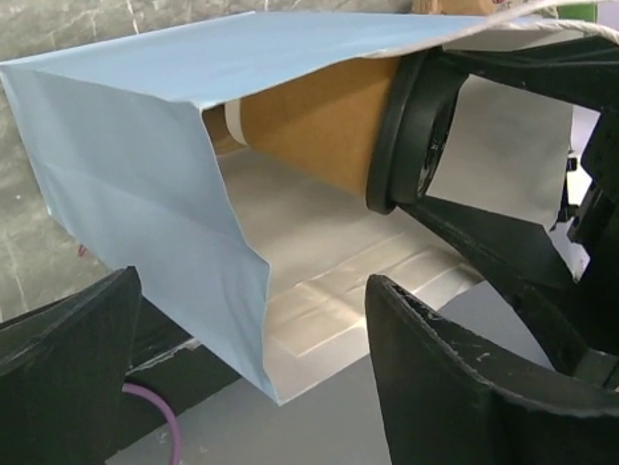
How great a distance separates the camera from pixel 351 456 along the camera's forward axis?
57.3 centimetres

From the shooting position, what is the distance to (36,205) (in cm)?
36.2

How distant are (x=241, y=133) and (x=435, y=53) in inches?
4.15

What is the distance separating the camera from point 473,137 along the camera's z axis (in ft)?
0.97

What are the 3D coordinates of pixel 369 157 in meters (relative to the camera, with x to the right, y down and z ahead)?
(0.026, -0.033, 0.232)

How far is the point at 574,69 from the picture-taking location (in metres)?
0.20

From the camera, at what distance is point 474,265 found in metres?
0.25

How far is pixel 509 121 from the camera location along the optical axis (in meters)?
0.29

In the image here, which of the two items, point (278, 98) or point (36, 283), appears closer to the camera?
point (278, 98)

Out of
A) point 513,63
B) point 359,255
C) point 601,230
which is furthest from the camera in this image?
point 359,255

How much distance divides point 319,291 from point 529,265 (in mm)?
95

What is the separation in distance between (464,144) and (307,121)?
0.10m

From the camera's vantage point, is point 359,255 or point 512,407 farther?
point 359,255

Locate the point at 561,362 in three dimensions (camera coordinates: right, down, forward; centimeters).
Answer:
(9.7, 5.0, 20.8)

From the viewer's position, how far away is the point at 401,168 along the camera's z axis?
23.4 cm

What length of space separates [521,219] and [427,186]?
71 mm

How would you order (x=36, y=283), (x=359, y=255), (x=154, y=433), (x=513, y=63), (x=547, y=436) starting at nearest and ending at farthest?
1. (x=547, y=436)
2. (x=513, y=63)
3. (x=359, y=255)
4. (x=36, y=283)
5. (x=154, y=433)

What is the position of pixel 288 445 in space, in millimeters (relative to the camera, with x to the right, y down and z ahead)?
(-21, 211, 517)

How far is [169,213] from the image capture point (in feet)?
0.62

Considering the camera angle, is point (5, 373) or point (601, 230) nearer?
point (5, 373)

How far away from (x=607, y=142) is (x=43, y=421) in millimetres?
241

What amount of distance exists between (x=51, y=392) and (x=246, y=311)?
85 mm

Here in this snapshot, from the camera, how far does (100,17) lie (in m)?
0.38
